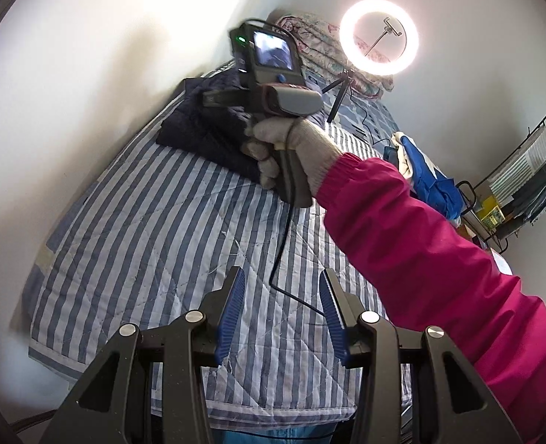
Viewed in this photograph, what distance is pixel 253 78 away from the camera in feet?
0.682

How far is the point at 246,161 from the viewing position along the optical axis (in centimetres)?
38.7

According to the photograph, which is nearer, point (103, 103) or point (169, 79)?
point (103, 103)

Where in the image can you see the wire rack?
(517, 153)

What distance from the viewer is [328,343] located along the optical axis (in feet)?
1.020

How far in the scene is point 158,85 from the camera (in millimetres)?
327

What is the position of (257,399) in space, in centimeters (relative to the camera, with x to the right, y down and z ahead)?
(-2.2, 22.6, 22.7)

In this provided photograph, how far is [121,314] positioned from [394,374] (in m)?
0.283

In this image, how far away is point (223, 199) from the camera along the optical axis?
1.198ft

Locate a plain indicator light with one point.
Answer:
(241, 39)

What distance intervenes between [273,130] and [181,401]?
22.8cm

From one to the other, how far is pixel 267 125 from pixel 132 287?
0.815 ft

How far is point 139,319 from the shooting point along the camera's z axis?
0.733 feet

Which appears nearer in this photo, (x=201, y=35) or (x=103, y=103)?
(x=103, y=103)

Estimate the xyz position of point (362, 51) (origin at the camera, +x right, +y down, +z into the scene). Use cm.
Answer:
(26.4, -50.7, 50.7)

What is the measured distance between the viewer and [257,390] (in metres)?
0.235

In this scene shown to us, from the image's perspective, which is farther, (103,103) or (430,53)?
(430,53)

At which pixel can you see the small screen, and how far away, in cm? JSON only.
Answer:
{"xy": [273, 55], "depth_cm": 21.8}

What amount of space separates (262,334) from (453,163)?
2375 mm

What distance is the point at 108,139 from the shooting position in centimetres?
26.0
